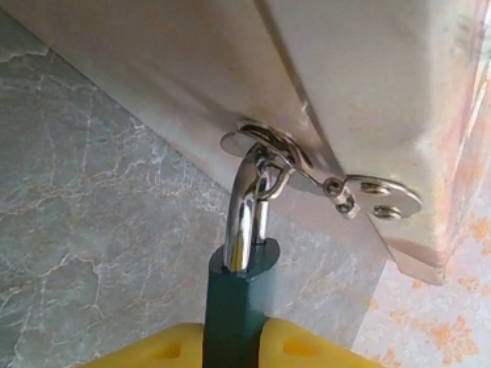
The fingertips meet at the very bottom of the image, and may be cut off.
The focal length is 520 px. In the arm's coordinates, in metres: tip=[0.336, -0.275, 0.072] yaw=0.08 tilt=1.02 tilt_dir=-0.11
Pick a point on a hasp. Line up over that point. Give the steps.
Hasp: at (271, 153)
Where the gripper would land: (11, 232)
Error right in the image: about 0.018 m
Error up in the image: about 0.033 m
Image right, in the arm's axes = (cos(yaw), sin(yaw)) = (cos(0.08), sin(0.08)) = (0.997, 0.080)
Image up, in the arm's axes = (-sin(yaw), cos(yaw)) = (-0.080, 0.997)
Move = error right * image right + error up * image up = 0.018 * (0.997, 0.080) + 0.033 * (-0.080, 0.997) = (0.015, 0.034) m
New position = tip + move = (0.336, -0.275) + (0.015, 0.034) = (0.351, -0.241) m
Length of the move = sqrt(0.015^2 + 0.034^2) = 0.037 m
Lined up before the move (within 0.02 m)? 0.037 >= 0.02, so no
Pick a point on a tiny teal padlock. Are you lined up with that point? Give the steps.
Tiny teal padlock: at (239, 305)
Where the gripper would land: (11, 232)
Error right in the image: about -0.002 m
Error up in the image: about 0.016 m, ignoring height (the point only appears below the landing spot because of the viewpoint)
Image right, in the arm's axes = (cos(yaw), sin(yaw)) = (cos(0.08), sin(0.08)) = (0.997, 0.080)
Image up, in the arm's axes = (-sin(yaw), cos(yaw)) = (-0.080, 0.997)
Move = error right * image right + error up * image up = -0.002 * (0.997, 0.080) + 0.016 * (-0.080, 0.997) = (-0.003, 0.016) m
New position = tip + move = (0.336, -0.275) + (-0.003, 0.016) = (0.333, -0.259) m
Length of the move = sqrt((-0.003)^2 + 0.016^2) = 0.016 m
Lined up (within 0.02 m)? 0.016 < 0.02, so yes
